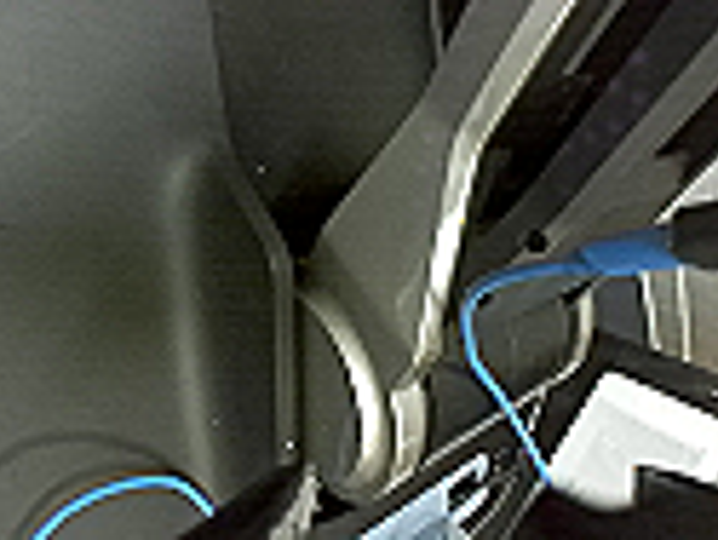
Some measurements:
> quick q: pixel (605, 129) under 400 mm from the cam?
yep
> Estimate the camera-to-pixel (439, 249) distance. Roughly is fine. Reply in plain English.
The distance between the lens and pixel (439, 249) is 194 mm.
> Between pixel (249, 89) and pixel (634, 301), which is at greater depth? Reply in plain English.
Comparing how far pixel (249, 89) and pixel (634, 301) are from the camera, the farther is pixel (634, 301).
